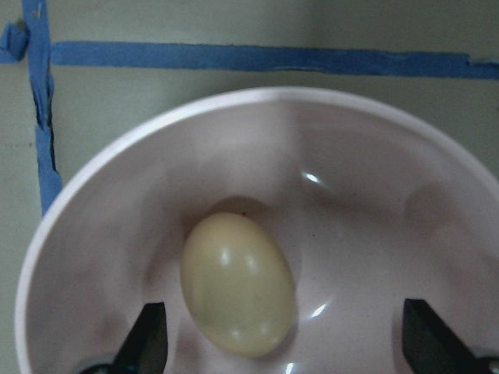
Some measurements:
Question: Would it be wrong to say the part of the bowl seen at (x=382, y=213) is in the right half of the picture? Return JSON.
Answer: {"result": "no"}

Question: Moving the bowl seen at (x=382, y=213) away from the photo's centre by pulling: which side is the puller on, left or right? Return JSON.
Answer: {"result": "right"}

